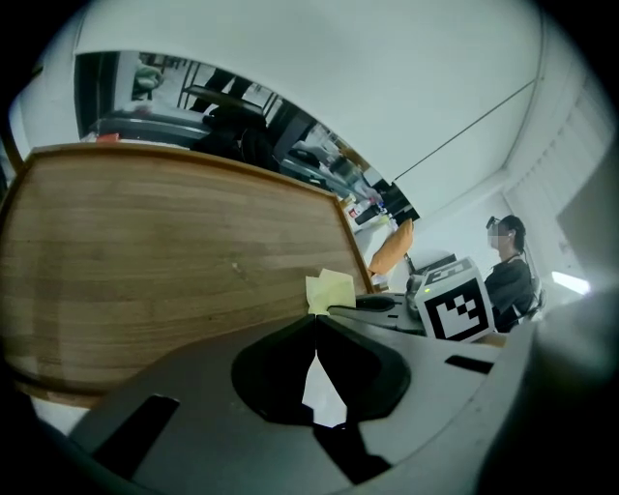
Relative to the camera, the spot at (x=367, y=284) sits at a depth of 0.309 m.
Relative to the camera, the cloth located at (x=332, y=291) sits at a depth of 0.210 m.
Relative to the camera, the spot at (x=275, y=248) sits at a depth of 0.208 m.
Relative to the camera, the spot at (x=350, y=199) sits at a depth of 0.357 m.
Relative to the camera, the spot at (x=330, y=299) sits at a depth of 0.207 m.
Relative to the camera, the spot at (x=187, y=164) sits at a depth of 0.155 m.
